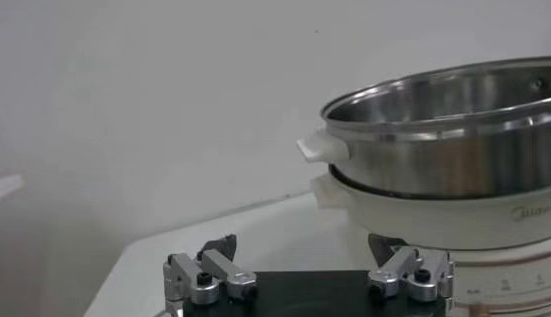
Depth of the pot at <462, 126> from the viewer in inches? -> It's roughly 9.9 inches from the lens.
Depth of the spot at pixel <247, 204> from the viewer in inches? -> It's roughly 28.3 inches from the lens.
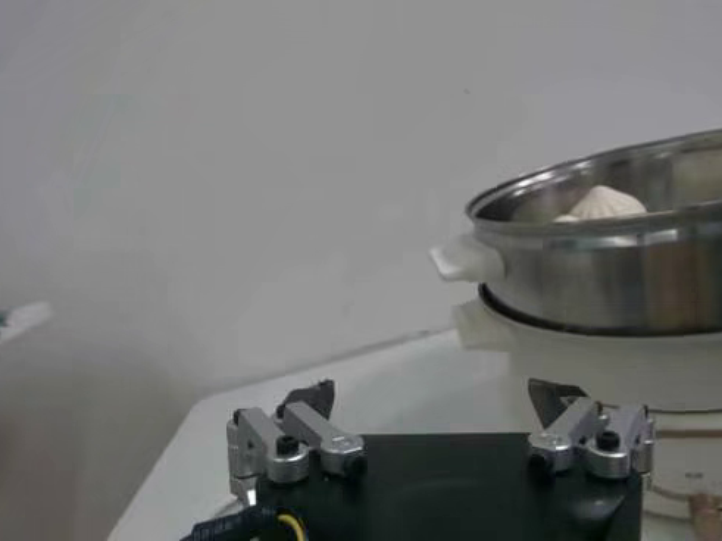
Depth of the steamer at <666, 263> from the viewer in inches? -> It's roughly 9.5 inches from the lens.
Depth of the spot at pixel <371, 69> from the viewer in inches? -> It's roughly 24.6 inches from the lens.
